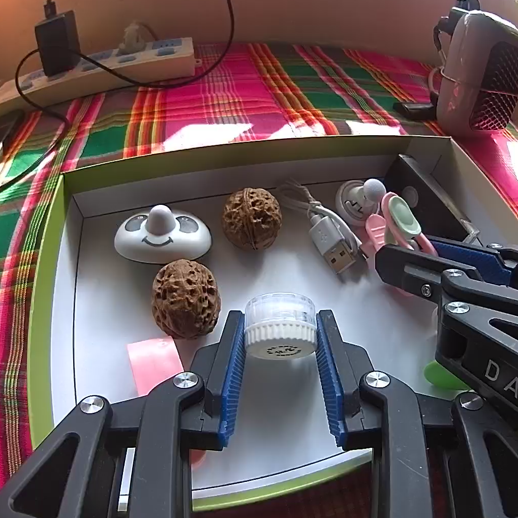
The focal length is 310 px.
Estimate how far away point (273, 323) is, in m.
0.105
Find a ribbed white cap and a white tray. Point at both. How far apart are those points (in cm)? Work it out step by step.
Ribbed white cap: pixel (279, 327), depth ~ 10.4 cm
White tray: pixel (68, 302), depth ~ 11.7 cm
Difference across the image ~ 9.6 cm
Depth difference = 11.7 - 10.4 = 1.3 cm
Total distance = sqrt(difference across the image**2 + depth difference**2) = sqrt(9.6**2 + 1.3**2) = 9.7 cm
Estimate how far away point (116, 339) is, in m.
0.117
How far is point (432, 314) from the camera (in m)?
0.141
